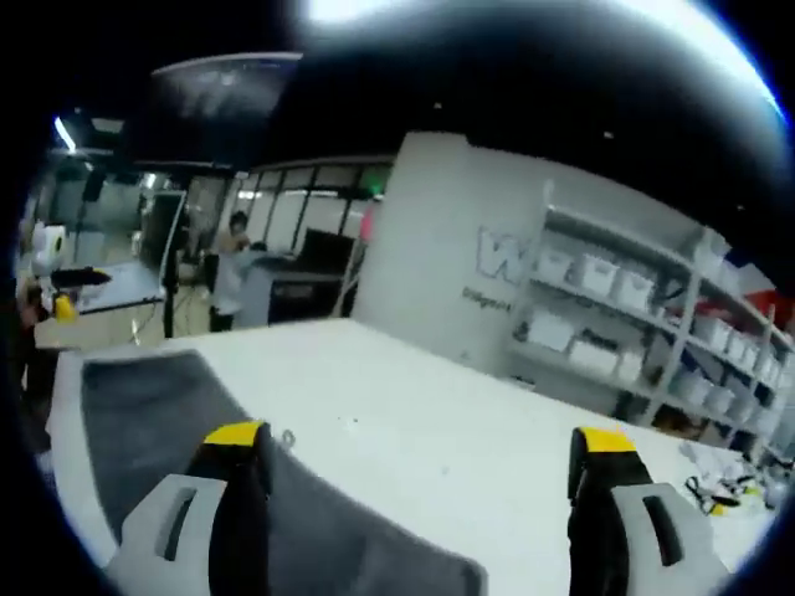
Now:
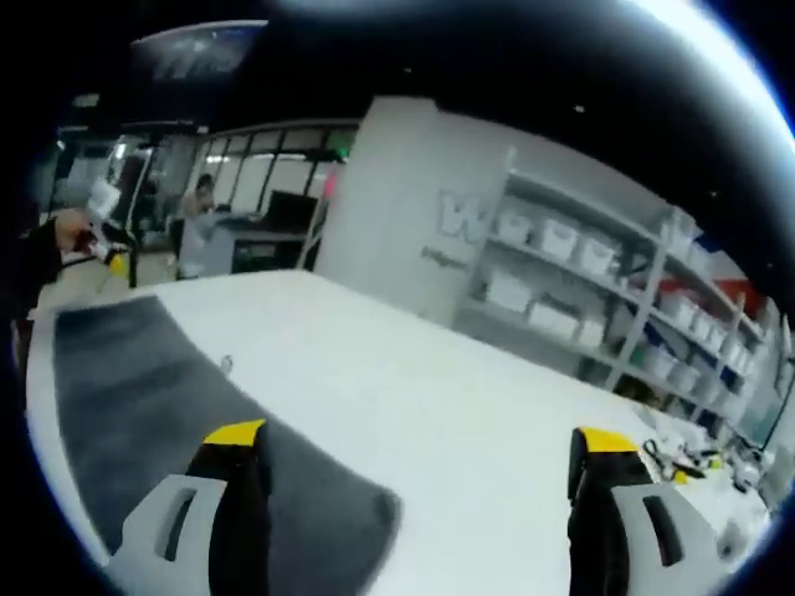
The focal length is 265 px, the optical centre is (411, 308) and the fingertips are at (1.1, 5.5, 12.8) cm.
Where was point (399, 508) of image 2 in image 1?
[484, 575]
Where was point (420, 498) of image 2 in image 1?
[485, 558]
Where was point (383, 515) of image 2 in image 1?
[470, 584]
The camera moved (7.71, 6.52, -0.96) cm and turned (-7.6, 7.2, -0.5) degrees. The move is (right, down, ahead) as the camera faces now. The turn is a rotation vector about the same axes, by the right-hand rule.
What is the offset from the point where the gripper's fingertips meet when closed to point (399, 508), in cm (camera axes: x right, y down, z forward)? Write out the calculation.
In image 1: (484, 575)
Lens distortion: too large to triangulate
Depth ≈ 24.1 cm
Right of the camera ≈ -1.4 cm
Down from the camera ≈ 23.1 cm
From the fingertips = (right, down, depth) - fingertips = (-1.4, 23.1, 24.1) - (1.1, 5.5, 12.8) = (-2.5, 17.6, 11.3) cm
Between the fingers? no
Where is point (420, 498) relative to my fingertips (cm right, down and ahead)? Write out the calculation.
In image 1: (485, 558)
Lens distortion: too large to triangulate
Depth ≈ 26.9 cm
Right of the camera ≈ 1.1 cm
Down from the camera ≈ 23.8 cm
From the fingertips = (right, down, depth) - fingertips = (1.1, 23.8, 26.9) - (1.1, 5.5, 12.8) = (0.0, 18.3, 14.1) cm
Between the fingers? no
